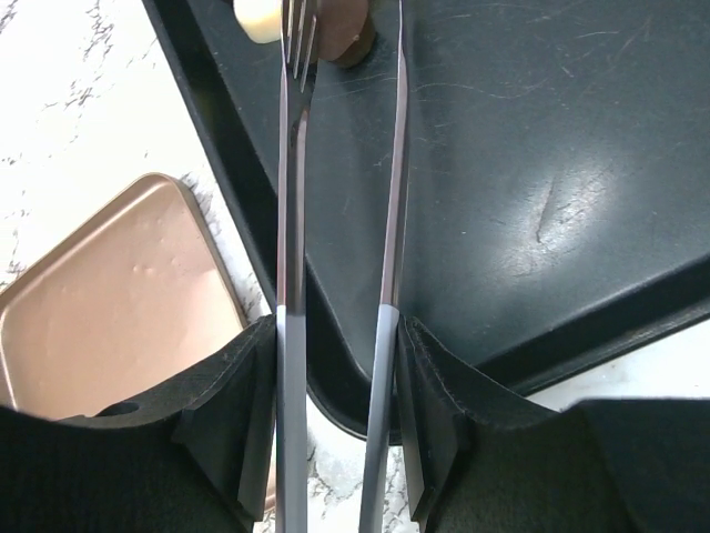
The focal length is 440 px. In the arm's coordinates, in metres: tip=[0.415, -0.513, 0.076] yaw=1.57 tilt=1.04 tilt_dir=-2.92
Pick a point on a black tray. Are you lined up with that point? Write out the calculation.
Black tray: pixel (533, 167)
Spot straight below the gripper: (338, 327)
Offset right in the image ≈ 0.066 m
Offset up in the image ≈ 0.064 m
Image right, in the arm's axes = (cos(yaw), sin(yaw)) = (cos(1.57), sin(1.57)) = (0.001, 1.000)
Image up, in the arm's axes = (-sin(yaw), cos(yaw)) = (-1.000, 0.001)
Move = offset right × image right + offset up × image up = 0.066 × (0.001, 1.000) + 0.064 × (-1.000, 0.001) = (-0.064, 0.066) m
Target = tip + move = (0.415, -0.513) + (-0.064, 0.066) = (0.351, -0.447) m
Distance to move = √((-0.064)² + 0.066²) = 0.092 m
Lined up (within 0.02 m)? 0.092 ≥ 0.02, so no
